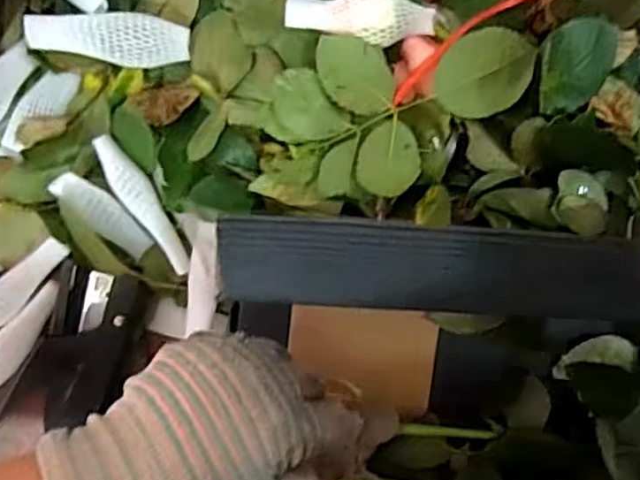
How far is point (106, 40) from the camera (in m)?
0.359
